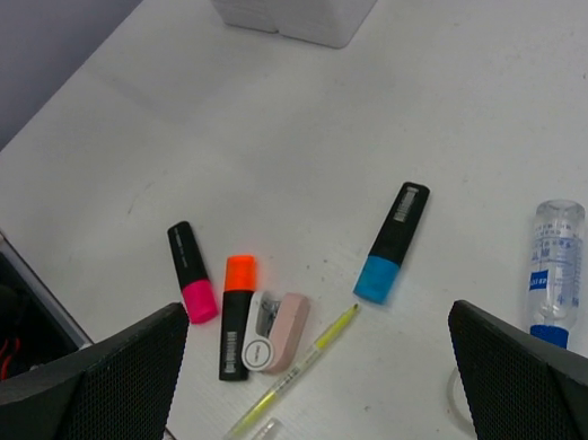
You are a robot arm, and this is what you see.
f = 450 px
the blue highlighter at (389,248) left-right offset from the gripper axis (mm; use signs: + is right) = 54
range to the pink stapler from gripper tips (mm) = 198
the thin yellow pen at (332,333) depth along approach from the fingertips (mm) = 89
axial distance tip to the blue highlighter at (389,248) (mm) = 141
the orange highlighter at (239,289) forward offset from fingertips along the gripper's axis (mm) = 131
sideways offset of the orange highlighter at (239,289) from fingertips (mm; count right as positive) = -68
